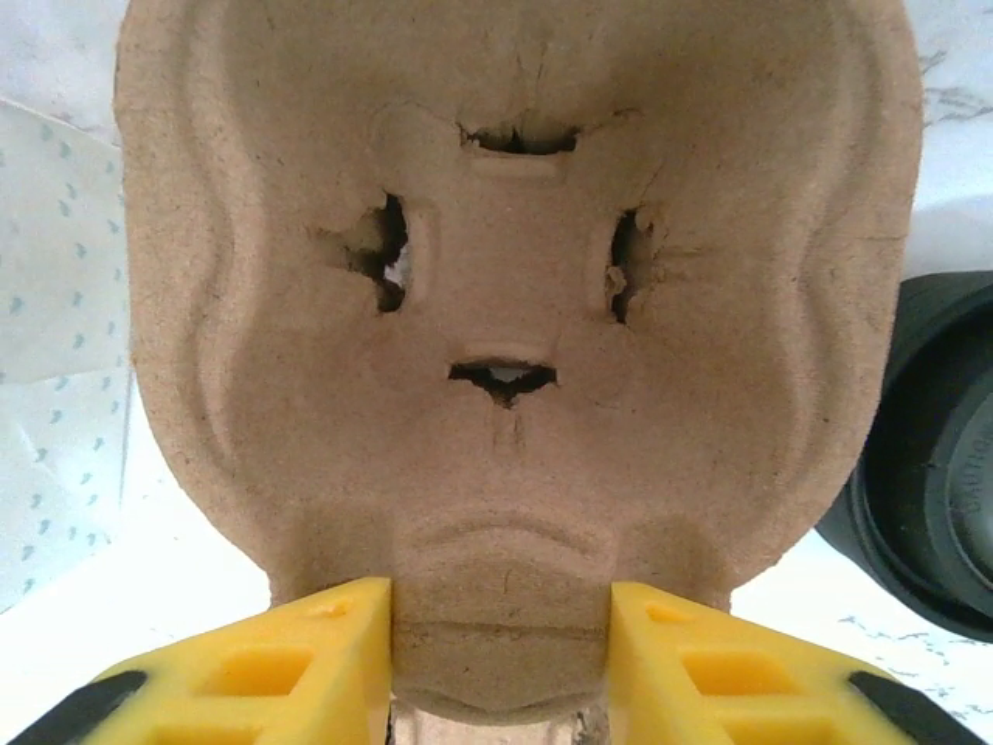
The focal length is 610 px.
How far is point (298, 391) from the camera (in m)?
0.099
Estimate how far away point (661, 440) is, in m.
0.105
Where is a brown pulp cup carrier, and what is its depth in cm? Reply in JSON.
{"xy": [515, 286], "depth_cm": 12.1}
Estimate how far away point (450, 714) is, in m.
0.093
